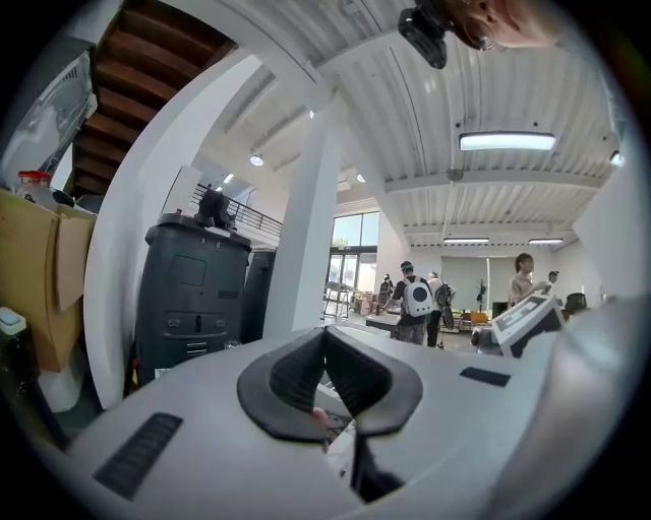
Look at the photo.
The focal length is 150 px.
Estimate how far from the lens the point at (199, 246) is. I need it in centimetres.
59.9 centimetres.
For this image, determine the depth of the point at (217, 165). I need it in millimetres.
4102 millimetres.
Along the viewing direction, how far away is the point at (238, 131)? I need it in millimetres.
3916 millimetres.
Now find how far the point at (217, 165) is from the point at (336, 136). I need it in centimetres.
525.2 centimetres.
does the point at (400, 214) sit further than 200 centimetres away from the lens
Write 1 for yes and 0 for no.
1
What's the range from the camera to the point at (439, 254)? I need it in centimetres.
419.8 centimetres.
